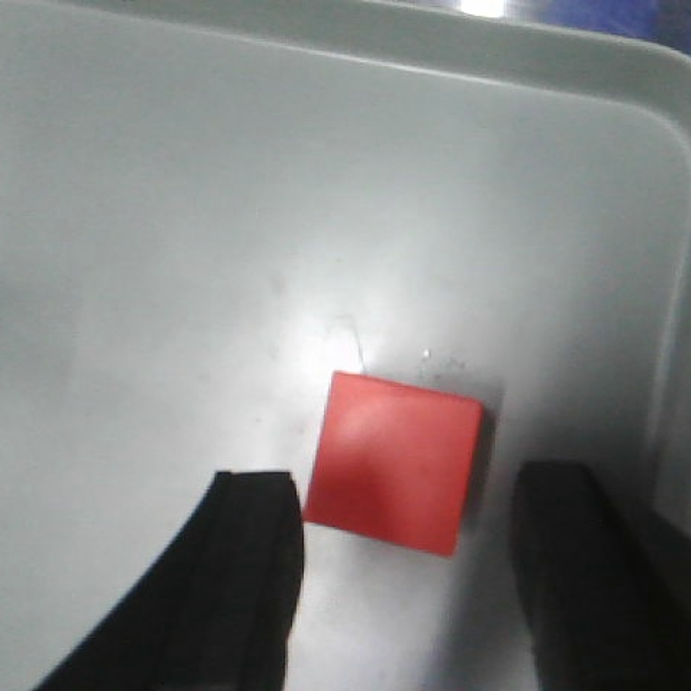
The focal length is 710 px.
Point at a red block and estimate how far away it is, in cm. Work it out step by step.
Pixel: (396, 449)
Edge pixels: (377, 538), (410, 386)
Size in the image = √((410 − 377)² + (538 − 386)²) = 156 px
Physical size ≈ 3.4 cm
Depth = focal length × physical size / size in the image = 710 × 3.4 / 156 = 15.5 cm
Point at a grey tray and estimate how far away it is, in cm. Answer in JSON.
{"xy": [208, 205], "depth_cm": 21.3}
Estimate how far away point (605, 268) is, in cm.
19.5
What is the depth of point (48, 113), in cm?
23.2
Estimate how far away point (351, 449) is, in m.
0.162
